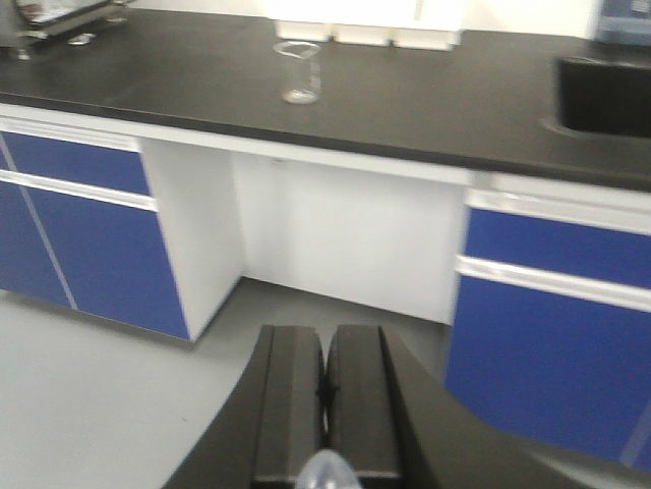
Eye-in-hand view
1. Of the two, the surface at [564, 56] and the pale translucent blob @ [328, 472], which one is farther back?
The surface at [564, 56]
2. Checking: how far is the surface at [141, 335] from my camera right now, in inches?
59.6 in
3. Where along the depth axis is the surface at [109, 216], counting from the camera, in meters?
1.185 m
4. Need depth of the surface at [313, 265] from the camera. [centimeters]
153.4 cm
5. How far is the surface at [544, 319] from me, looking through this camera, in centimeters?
92.0 cm
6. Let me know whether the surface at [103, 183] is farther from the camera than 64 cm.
Yes
